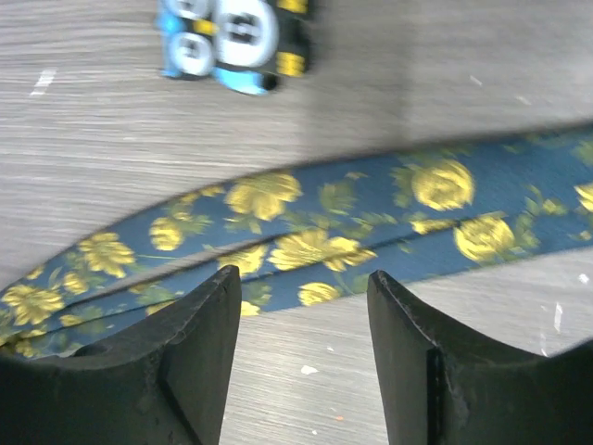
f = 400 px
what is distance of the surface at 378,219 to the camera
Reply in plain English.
Roughly 20.1 cm from the viewpoint.
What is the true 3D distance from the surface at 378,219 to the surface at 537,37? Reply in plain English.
roughly 10.1 cm
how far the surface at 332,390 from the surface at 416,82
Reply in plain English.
20.5 cm
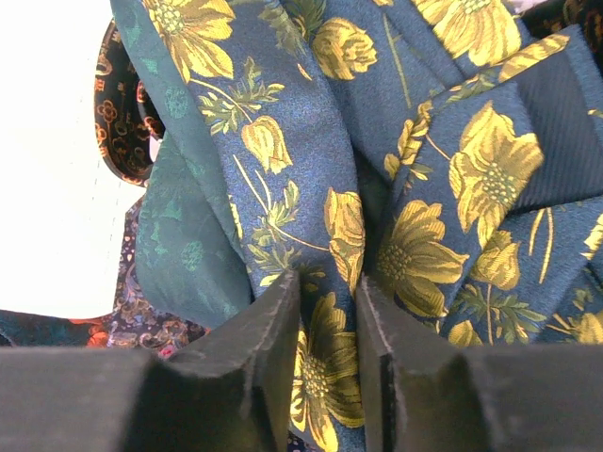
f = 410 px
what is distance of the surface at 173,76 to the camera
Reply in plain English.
Roughly 14.8 cm from the viewpoint.
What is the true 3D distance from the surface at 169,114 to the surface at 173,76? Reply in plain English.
roughly 1.4 cm
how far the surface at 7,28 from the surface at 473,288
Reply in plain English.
37.1 cm
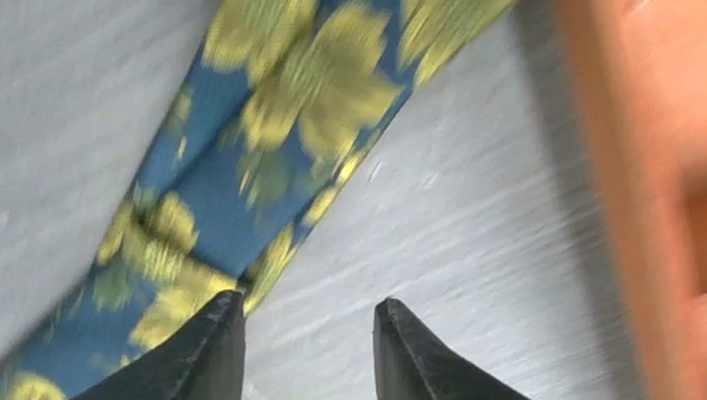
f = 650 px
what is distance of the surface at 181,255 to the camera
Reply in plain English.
Roughly 20.2 cm from the viewpoint.
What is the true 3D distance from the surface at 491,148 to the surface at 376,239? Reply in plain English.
roughly 4.7 cm
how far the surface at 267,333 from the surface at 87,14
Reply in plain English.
12.1 cm
